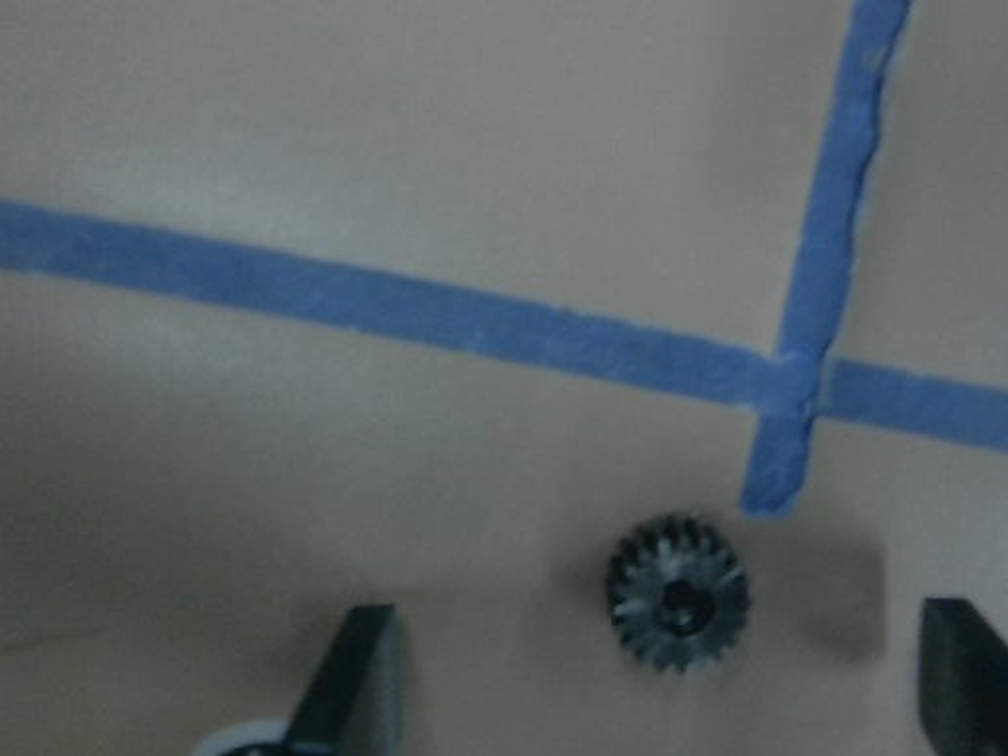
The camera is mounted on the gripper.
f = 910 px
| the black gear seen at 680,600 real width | 2.2 cm |
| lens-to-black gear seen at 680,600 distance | 14.7 cm |
